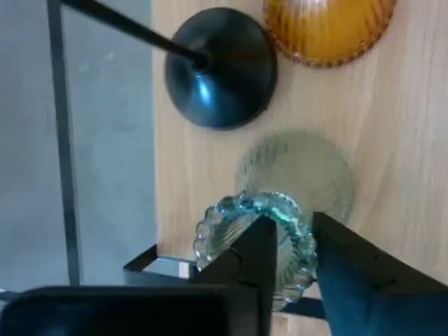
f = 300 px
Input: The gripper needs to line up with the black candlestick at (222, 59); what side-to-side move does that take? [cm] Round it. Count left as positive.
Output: 3
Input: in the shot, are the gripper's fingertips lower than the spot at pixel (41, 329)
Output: no
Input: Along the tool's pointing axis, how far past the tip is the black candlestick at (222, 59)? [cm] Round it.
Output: 7
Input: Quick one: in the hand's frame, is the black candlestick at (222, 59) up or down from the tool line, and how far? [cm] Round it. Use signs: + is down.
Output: -6
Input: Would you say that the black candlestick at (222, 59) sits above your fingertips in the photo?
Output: yes
